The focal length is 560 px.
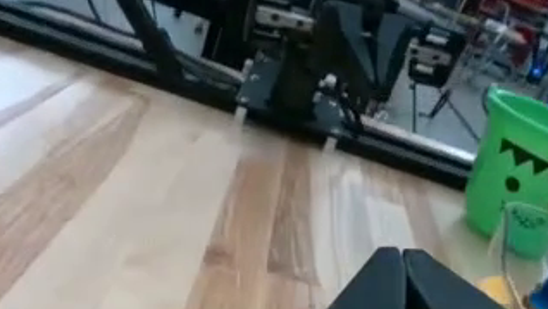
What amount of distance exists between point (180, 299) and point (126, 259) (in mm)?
46

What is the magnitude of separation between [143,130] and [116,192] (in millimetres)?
125

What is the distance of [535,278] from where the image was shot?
510 mm

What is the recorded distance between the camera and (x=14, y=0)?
0.71m

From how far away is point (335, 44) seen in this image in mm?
443

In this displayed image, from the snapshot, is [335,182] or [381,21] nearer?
[381,21]

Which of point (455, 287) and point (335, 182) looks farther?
point (335, 182)

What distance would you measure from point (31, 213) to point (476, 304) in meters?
0.35

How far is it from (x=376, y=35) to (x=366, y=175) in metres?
0.22

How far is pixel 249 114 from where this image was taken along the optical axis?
0.65m

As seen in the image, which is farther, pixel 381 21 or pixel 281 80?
pixel 281 80

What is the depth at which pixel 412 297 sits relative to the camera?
0.268 feet

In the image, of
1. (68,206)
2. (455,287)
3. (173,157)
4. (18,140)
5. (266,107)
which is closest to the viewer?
(455,287)

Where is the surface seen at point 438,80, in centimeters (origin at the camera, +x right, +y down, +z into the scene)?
(14.9, -6.7, 49.2)

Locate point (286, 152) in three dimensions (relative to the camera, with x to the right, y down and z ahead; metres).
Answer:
(0.015, -0.002, 0.606)

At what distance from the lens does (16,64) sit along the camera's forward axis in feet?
1.95

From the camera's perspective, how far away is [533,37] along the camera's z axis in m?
4.96

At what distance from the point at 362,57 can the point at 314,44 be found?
5.4 centimetres

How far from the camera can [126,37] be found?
0.73m

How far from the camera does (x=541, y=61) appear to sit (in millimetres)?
4971

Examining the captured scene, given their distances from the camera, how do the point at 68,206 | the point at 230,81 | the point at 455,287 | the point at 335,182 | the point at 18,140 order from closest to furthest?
the point at 455,287 < the point at 68,206 < the point at 18,140 < the point at 335,182 < the point at 230,81

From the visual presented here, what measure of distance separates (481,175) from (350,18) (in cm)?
23.2

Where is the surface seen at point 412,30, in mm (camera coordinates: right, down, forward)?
(116, -104, 459)
